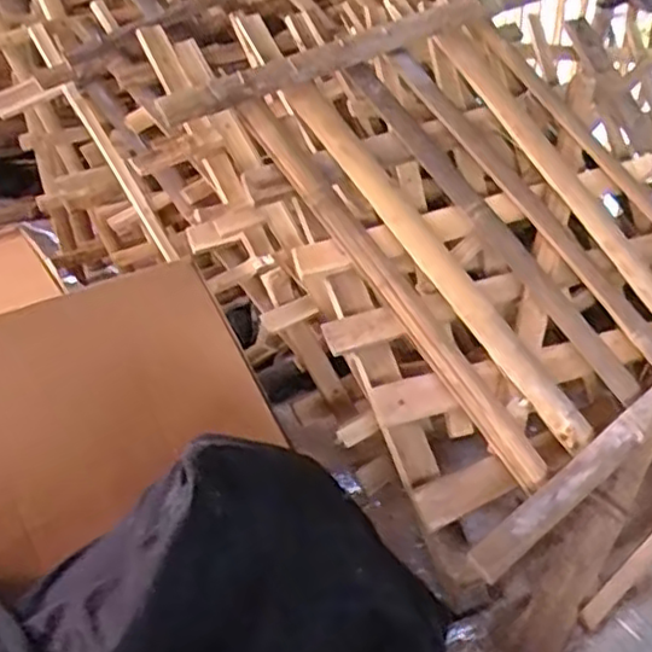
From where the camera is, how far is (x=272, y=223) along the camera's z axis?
78.1cm

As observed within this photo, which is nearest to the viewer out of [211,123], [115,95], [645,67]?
[211,123]

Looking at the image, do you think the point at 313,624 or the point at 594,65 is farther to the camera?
the point at 594,65

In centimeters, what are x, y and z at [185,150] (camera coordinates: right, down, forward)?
(-14.6, -18.4, 81.5)

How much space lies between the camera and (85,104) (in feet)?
3.006

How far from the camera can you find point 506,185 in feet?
2.602

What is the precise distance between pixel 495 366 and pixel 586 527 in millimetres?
168

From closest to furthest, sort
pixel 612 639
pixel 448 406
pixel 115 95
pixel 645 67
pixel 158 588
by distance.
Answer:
pixel 158 588 → pixel 612 639 → pixel 448 406 → pixel 115 95 → pixel 645 67

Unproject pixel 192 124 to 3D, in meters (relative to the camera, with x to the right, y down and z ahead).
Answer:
(-0.136, -0.206, 0.797)

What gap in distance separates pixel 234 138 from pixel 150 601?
0.521 meters

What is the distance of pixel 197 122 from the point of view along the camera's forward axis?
31.35 inches

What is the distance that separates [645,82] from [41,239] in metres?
0.848

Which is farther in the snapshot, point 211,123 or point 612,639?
point 211,123

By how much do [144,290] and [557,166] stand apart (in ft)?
1.530

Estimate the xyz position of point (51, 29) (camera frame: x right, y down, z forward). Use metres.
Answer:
(-0.331, -0.359, 0.950)

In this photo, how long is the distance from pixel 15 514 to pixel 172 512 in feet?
0.643

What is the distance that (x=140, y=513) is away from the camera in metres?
0.516

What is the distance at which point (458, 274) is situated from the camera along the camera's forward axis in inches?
30.50

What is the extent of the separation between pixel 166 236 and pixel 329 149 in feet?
0.790

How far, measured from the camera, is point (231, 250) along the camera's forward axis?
0.864 meters

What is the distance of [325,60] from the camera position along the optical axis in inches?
32.96

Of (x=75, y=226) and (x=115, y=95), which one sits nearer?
(x=115, y=95)

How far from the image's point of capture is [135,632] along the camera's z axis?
17.30 inches
